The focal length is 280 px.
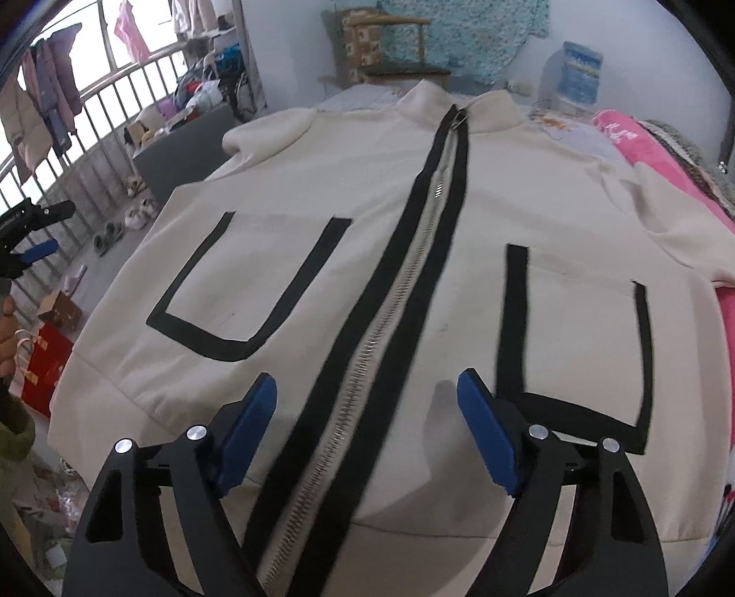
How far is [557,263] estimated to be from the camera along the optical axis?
0.16 metres

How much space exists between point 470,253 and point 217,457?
169 mm

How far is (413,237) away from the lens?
18.1cm

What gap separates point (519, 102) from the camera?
125.4 centimetres

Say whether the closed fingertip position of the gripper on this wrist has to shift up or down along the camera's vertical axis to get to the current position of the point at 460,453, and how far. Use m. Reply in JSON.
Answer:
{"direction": "down", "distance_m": 0.026}

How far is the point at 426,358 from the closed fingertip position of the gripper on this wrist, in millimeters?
31

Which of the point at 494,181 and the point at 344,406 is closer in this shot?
the point at 344,406

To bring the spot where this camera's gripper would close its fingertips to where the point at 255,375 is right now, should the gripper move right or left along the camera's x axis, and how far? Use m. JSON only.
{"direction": "left", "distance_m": 0.057}

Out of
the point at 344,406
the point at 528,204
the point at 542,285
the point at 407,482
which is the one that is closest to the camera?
the point at 407,482

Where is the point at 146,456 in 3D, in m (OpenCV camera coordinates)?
(-0.065, 0.045, 0.056)

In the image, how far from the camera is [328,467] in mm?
103

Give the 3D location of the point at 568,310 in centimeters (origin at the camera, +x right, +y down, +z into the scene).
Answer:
(12.3, 0.4, 13.8)

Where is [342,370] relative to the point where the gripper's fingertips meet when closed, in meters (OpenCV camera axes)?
(-0.012, -0.005, 0.004)

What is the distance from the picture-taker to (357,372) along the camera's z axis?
0.432 feet

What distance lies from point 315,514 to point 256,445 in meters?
0.04

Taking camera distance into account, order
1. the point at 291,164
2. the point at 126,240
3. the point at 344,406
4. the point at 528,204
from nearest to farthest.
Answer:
the point at 344,406 → the point at 528,204 → the point at 291,164 → the point at 126,240

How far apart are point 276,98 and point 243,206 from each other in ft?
5.39

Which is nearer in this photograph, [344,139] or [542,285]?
[542,285]

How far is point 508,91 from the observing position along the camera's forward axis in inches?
48.26

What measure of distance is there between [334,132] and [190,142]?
1193mm

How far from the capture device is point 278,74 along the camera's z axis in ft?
3.89

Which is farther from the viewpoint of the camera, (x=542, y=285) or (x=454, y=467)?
(x=542, y=285)

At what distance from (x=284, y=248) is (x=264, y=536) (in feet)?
0.57

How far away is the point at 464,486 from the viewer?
3.68 inches

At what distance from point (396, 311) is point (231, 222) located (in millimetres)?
163

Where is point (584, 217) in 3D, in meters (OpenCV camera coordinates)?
(0.186, -0.073, 0.178)

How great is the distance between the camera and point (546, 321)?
13.7cm
